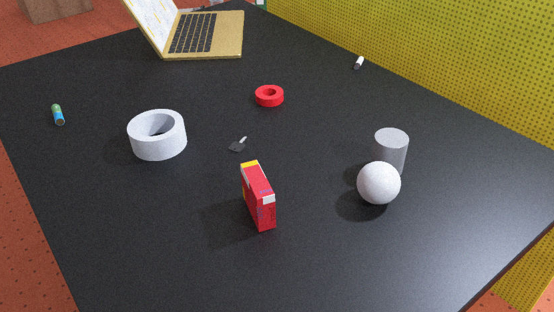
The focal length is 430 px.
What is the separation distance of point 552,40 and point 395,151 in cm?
43.4

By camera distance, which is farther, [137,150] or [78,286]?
[137,150]

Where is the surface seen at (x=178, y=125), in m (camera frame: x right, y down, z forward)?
(-0.190, -0.058, 0.830)

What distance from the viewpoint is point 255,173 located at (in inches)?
26.75

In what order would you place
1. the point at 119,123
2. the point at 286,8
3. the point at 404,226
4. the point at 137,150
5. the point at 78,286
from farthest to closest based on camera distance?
the point at 286,8, the point at 119,123, the point at 137,150, the point at 404,226, the point at 78,286

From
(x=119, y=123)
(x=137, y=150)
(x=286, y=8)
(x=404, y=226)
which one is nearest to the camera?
(x=404, y=226)

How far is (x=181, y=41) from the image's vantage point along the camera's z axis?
3.926 ft

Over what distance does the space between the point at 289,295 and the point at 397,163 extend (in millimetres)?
305

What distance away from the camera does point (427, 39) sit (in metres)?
1.09

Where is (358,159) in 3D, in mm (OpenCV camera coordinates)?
(155, 6, 816)

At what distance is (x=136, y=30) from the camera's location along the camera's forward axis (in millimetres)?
1294

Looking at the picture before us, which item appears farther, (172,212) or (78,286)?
(172,212)

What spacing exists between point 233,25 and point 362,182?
0.77 m

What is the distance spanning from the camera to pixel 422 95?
983 millimetres

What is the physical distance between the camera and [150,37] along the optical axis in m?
1.10

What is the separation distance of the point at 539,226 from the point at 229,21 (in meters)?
0.98

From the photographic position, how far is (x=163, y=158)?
82.5 cm

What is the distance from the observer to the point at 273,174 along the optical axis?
79.0 centimetres

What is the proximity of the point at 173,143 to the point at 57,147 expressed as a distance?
0.818 ft

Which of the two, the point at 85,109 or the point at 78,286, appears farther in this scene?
the point at 85,109

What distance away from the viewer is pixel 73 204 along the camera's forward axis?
29.20 inches

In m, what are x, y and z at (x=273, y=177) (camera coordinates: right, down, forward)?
(-0.007, 0.039, 0.783)

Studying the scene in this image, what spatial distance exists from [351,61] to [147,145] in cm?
57.8
